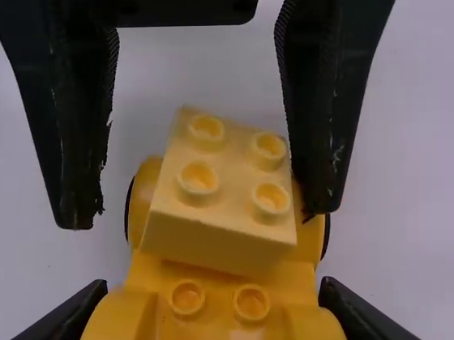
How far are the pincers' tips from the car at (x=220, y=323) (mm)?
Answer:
The straight-line distance between the gripper tips and the car at (x=220, y=323) is 19mm.
